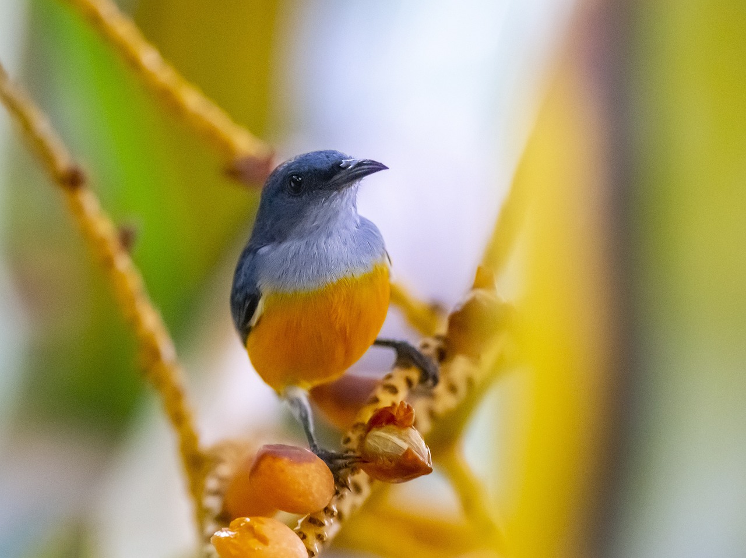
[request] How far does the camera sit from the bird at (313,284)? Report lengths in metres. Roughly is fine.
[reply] 0.21 metres
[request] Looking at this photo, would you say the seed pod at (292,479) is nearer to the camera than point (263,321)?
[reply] yep
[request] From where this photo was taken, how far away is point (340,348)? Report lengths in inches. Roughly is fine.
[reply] 8 inches
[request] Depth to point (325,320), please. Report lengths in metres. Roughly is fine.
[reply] 0.21 metres
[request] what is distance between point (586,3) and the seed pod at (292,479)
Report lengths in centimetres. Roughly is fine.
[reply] 19 centimetres
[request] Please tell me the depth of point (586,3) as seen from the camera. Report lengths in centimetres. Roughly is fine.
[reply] 29 centimetres
